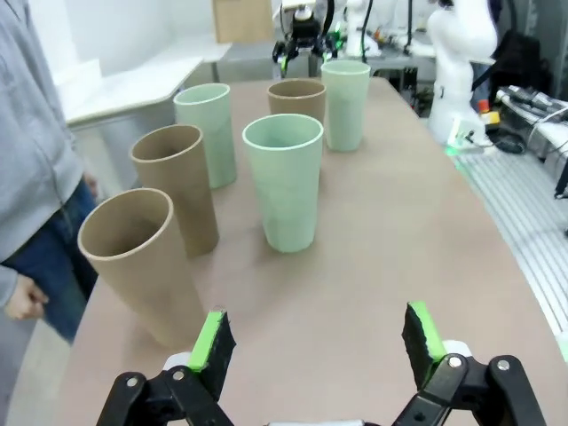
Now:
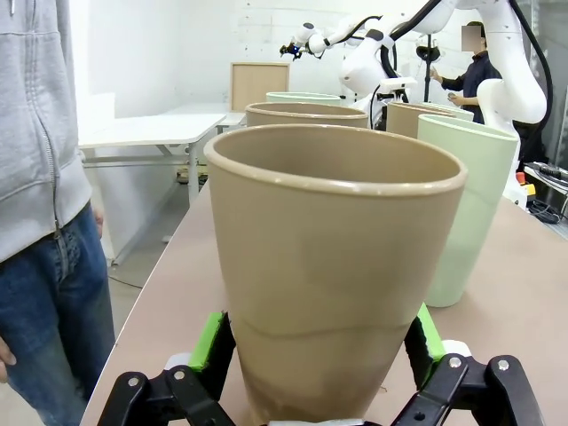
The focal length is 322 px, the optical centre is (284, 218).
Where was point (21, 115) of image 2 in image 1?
[20, 144]
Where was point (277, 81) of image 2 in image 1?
[258, 12]
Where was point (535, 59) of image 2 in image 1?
out of view
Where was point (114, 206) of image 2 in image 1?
[117, 150]
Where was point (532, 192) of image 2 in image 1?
[495, 120]
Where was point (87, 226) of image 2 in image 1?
[83, 195]
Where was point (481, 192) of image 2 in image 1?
[280, 180]
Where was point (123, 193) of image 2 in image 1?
[125, 137]
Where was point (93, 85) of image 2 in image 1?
[80, 49]
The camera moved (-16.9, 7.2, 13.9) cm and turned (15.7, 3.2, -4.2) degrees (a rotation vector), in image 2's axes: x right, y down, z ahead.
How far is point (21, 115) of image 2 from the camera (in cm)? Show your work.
Match in image 1: (20, 144)
Lens distortion: too large to triangulate
Depth by eye ~ 27.8 cm
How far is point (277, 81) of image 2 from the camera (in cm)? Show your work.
Match in image 1: (258, 12)
Lens distortion: too large to triangulate
Depth by eye ~ 214.1 cm
